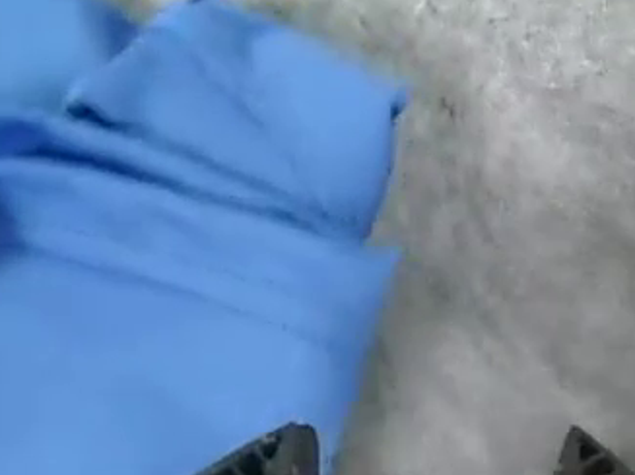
Query: How far off is the point at [367, 181] from whoever took this picture in centimeters?
Result: 17.7 centimeters
Query: How far off is the point at [591, 359] from whoever took this picture in centimeters?
Result: 19.9 centimeters
Query: How far off is the point at [216, 189] from whoever took this picture in centimeters?
Result: 18.1 centimeters
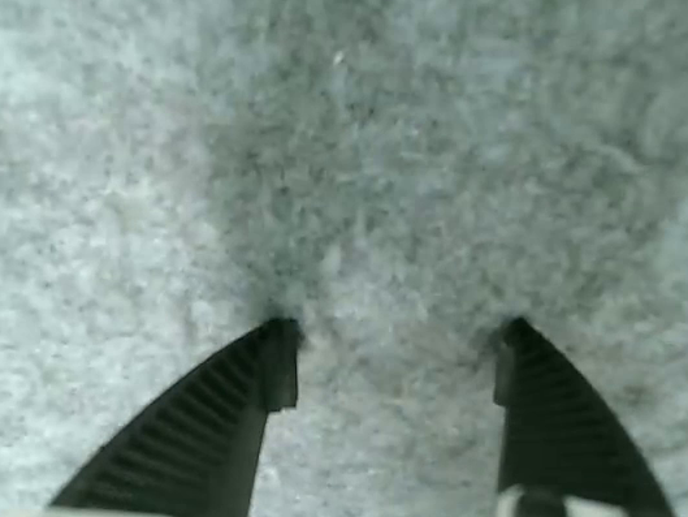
Query: How far off is the point at [514, 5] from whoever took this picture in centimeters?
Result: 10.6 centimeters
Query: How far off is the point at [302, 68] from whoever took this picture in centimeters?
Result: 11.0 centimeters
Query: How far off is the point at [587, 482] from whoever took this picture in centimeters?
Result: 8.7 centimeters
